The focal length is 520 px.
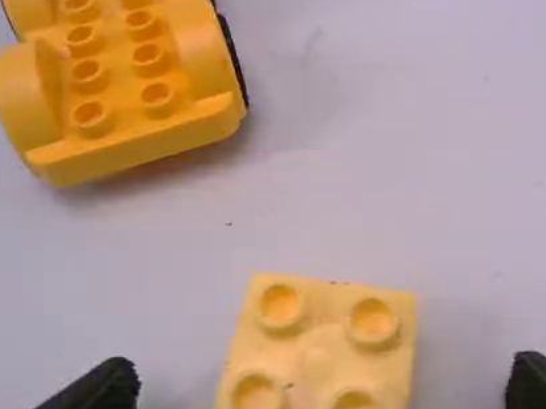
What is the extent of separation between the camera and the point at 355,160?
13.9 centimetres

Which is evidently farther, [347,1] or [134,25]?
[347,1]

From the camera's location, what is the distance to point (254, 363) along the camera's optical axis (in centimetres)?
8.7

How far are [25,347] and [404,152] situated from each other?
0.337ft

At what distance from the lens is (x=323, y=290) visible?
92 mm

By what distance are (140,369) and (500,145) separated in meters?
0.105

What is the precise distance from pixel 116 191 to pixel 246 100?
4.4 cm

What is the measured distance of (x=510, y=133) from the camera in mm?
136

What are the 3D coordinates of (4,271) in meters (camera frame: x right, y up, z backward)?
(-0.066, -0.016, -0.135)

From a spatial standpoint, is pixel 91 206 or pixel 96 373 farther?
pixel 91 206

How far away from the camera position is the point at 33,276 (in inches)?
5.23

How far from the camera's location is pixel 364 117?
0.147 metres

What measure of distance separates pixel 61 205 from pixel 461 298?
10.5 cm

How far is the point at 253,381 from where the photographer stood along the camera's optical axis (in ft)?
0.277

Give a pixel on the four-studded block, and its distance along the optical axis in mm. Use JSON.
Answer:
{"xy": [315, 373], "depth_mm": 84}

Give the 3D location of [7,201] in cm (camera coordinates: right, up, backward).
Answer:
(-7.2, 0.1, -14.8)

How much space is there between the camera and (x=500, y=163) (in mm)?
131

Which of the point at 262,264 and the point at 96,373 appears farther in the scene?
the point at 262,264
